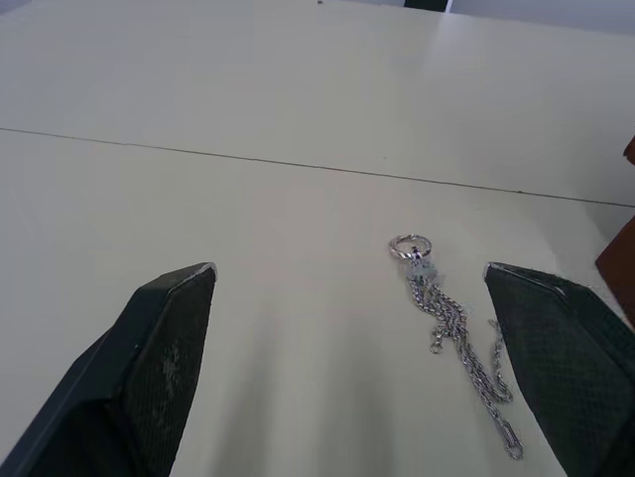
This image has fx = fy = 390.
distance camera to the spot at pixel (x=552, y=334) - 7.3 cm
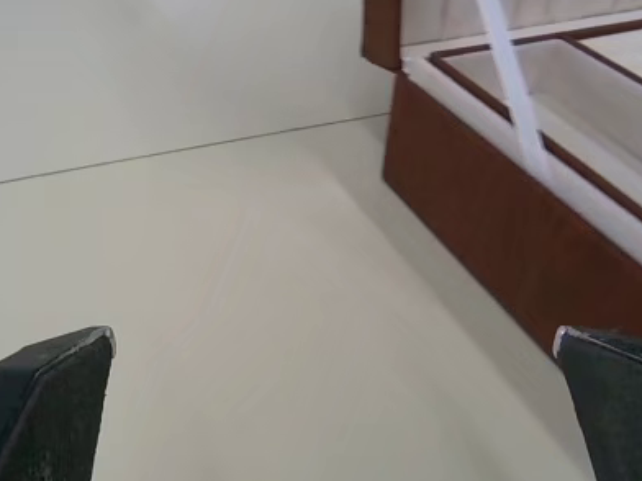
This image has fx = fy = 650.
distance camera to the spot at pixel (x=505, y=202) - 22.3 cm
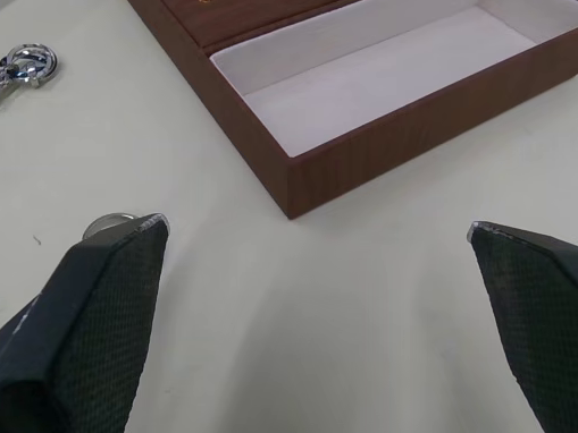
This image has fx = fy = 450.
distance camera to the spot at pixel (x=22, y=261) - 14.0 cm
